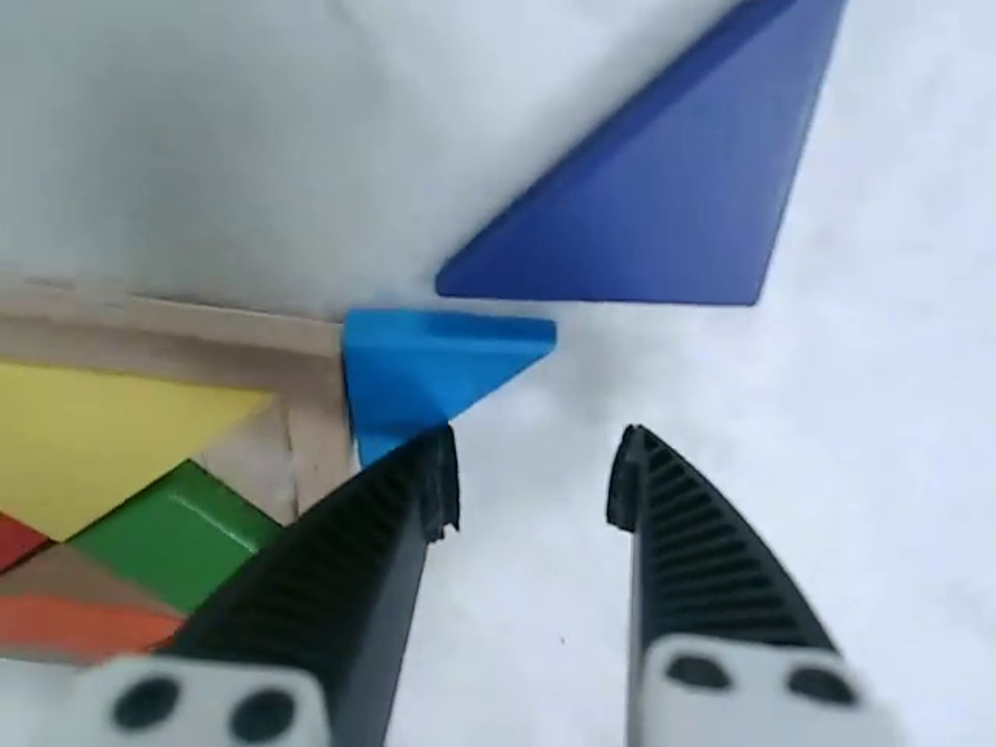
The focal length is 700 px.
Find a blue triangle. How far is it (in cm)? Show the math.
Position in the image: (662, 209)
Edge pixels: (614, 115), (761, 281)
Span in the image = √((761 − 614)² + (281 − 115)²) = 222 px
Physical span ≈ 3.4 cm
Distance from the camera = focal length × physical span ÷ span in the image = 700 × 3.4 ÷ 222 = 10.7 cm
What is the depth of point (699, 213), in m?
0.101
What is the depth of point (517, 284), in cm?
11.1
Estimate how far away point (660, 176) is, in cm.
9.8
